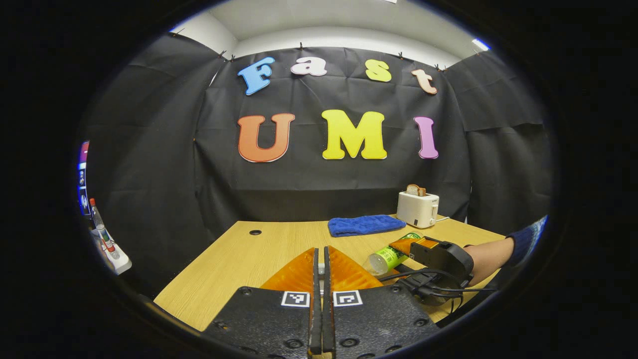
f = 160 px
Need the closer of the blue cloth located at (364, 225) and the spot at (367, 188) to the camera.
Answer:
The blue cloth located at (364, 225), I think.
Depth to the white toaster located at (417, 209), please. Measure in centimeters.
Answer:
Maybe 55.6 centimeters.
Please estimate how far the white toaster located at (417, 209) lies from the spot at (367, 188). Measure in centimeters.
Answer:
Looks like 25.7 centimeters.
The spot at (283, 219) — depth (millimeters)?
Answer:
The depth is 709 millimeters.
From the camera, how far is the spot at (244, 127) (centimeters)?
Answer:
Depth: 70.9 centimeters.
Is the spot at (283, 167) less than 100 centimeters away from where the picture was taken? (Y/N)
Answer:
Y.
